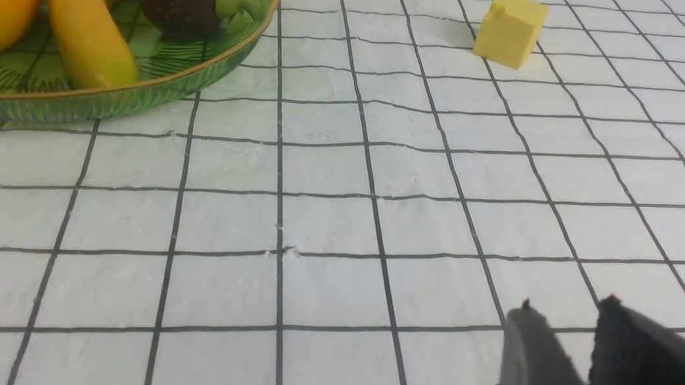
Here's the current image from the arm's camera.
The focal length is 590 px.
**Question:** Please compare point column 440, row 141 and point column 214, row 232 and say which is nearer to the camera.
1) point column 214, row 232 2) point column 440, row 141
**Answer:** 1) point column 214, row 232

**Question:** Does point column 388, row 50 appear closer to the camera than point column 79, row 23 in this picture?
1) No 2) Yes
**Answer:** 1) No

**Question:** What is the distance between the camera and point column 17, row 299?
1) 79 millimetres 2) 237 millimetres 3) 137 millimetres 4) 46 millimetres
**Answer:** 2) 237 millimetres

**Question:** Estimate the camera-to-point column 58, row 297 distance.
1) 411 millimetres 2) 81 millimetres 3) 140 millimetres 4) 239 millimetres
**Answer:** 4) 239 millimetres

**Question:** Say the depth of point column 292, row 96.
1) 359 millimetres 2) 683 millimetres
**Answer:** 1) 359 millimetres

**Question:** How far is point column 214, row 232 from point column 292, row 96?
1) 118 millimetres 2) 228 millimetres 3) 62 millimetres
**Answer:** 1) 118 millimetres

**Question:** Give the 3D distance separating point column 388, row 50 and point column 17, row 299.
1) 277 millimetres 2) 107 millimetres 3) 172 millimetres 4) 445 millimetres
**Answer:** 1) 277 millimetres

